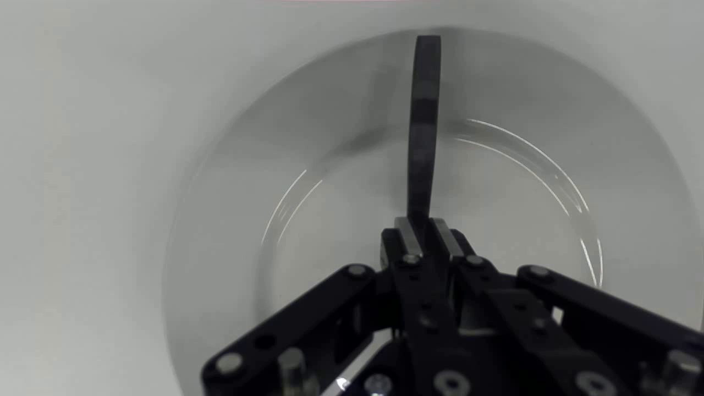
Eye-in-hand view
| d(the spot at pixel (58, 214), the silver knife located at (423, 123)) | 0.188 meters |
| range to the silver knife located at (423, 123) | 0.159 meters |
| the spot at pixel (138, 290)–the spot at pixel (619, 165) distance | 0.252 meters |
| depth at the spot at pixel (660, 309) | 0.189 meters |
| depth reading for the spot at pixel (491, 201) | 0.190 meters |
| camera-to-spot at pixel (58, 214) distance | 0.193 meters |
